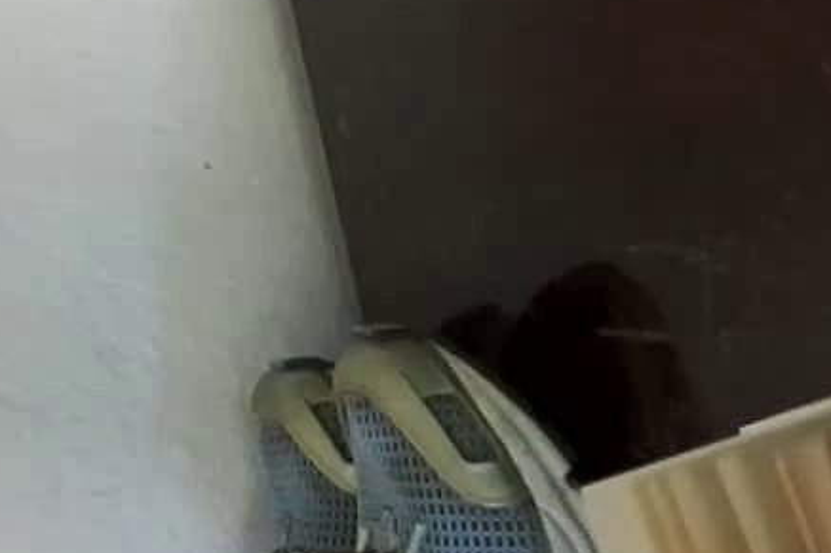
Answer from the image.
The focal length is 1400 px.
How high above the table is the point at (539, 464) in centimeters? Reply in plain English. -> Measured up from the table, the point at (539, 464) is at 2.7 centimeters.
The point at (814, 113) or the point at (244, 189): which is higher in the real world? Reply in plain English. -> The one that's higher is the point at (244, 189).
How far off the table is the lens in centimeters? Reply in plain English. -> The lens's height over the table is 22.5 centimeters.
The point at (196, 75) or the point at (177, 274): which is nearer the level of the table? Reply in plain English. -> The one that's lower is the point at (196, 75).
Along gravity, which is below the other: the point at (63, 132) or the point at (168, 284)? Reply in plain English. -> Of the point at (63, 132) and the point at (168, 284), the point at (168, 284) is lower.
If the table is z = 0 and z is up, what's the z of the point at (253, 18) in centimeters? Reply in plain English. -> Relative to the table, the height of the point at (253, 18) is 0.0 centimeters.
